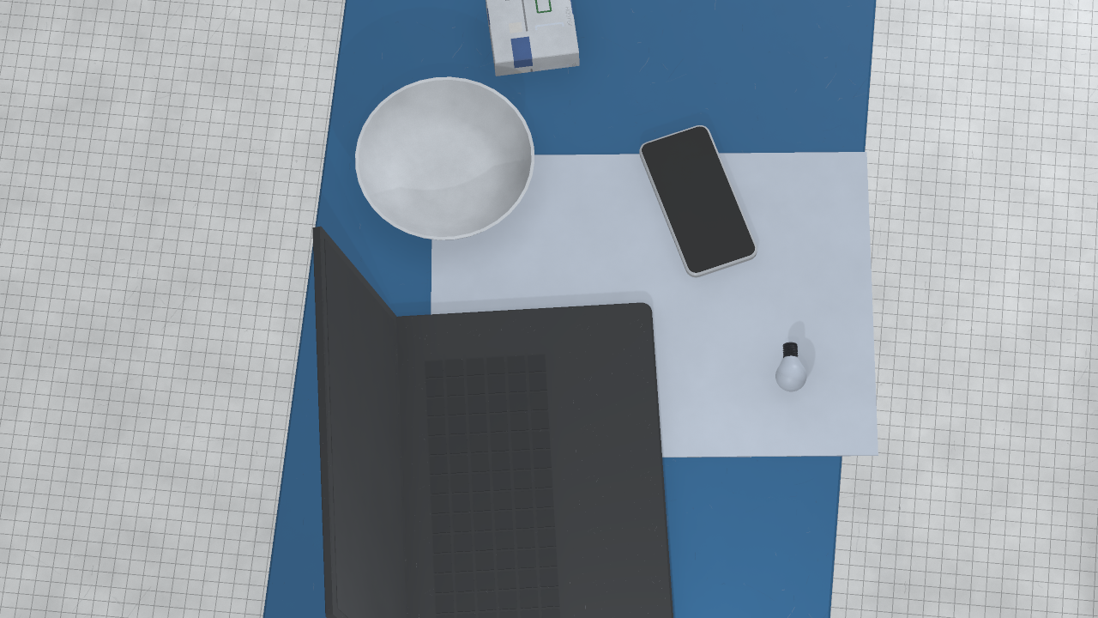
How broad is the bowl? I need it in m. Tell me briefly.
Just about 0.17 m.
What does the phone measure across? I need it in m. Tell me briefly.
Somewhere near 0.07 m.
distance from camera to the bulb? I need it in m. Tell me briefly.
About 3.54 m from the camera.
I'd like the distance from the camera to the laptop. I need it in m. Tell me briefly.
It's 3.53 m away.
